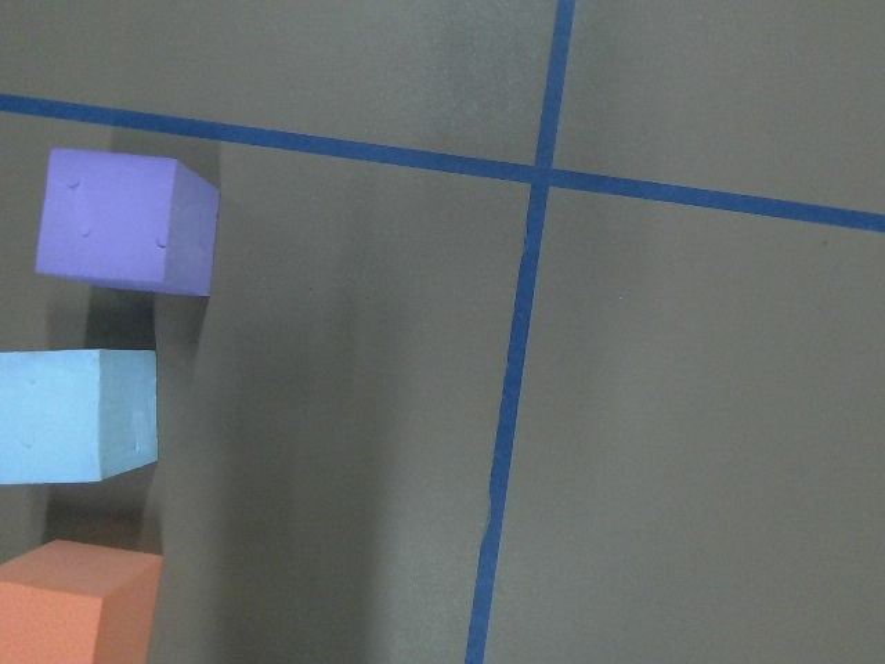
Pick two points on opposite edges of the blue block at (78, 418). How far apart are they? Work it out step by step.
Real size ≈ 6.1 cm
Edge pixels: (78, 350), (78, 482)
Size in pixels = 482 − 350 = 132 px
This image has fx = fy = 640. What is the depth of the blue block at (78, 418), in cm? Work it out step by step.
Distance from the camera = focal length × real size ÷ size in pixels = 640 × 6.1 ÷ 132 = 29.6 cm
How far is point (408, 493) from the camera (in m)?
0.356
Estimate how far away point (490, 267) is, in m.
0.363
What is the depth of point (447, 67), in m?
0.368
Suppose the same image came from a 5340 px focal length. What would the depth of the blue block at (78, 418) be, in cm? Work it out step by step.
Distance from the camera = focal length × real size ÷ size in pixels = 5340 × 6.1 ÷ 132 = 246.8 cm
